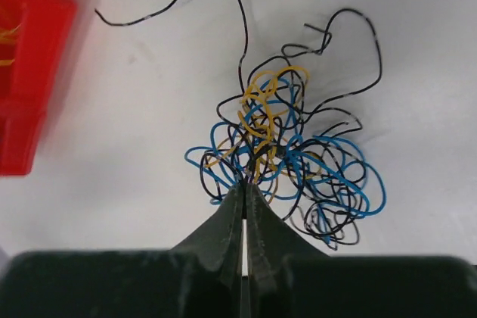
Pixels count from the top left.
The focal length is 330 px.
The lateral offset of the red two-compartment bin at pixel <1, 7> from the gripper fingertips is 8.0 inches left.
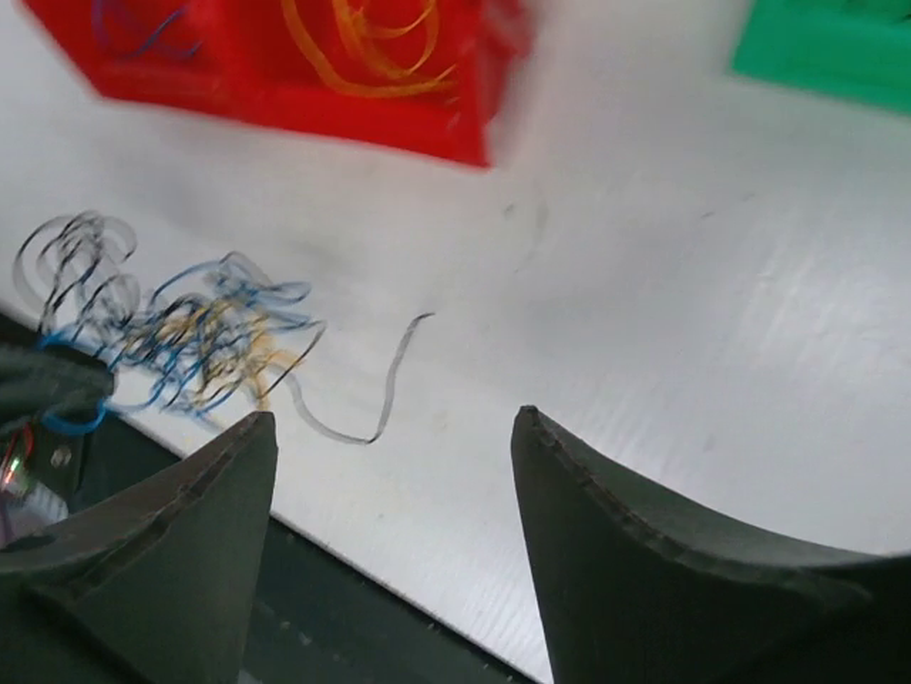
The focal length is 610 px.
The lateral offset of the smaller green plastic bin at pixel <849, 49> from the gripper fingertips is 5.8 inches right.
